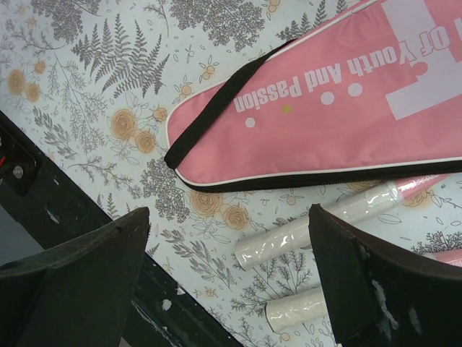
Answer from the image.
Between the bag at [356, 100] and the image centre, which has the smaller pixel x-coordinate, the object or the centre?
The centre
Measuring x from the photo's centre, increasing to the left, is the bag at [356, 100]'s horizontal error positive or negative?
Negative
